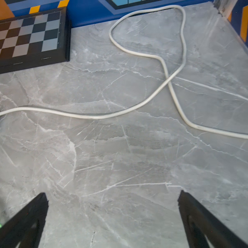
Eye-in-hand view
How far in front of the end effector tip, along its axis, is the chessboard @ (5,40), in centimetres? 33.5
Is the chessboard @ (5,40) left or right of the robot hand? left
